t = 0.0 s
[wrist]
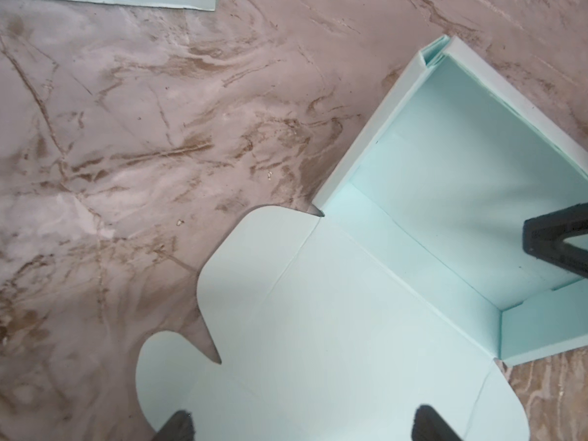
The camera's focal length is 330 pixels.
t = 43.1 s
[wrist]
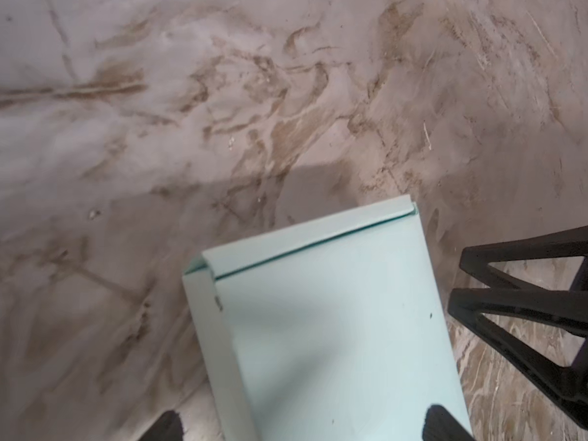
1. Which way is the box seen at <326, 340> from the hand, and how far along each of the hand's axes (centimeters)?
1 centimeter to the right, then 0 centimeters up, then 3 centimeters forward
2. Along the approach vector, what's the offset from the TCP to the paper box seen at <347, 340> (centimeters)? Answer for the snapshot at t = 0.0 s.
around 9 centimeters
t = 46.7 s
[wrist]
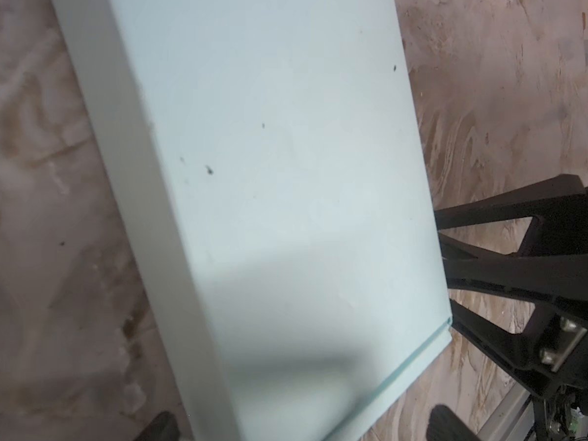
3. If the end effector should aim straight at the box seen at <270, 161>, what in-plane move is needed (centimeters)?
1 centimeter to the left, then 7 centimeters up
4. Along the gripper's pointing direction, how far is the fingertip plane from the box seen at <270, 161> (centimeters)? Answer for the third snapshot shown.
around 3 centimeters
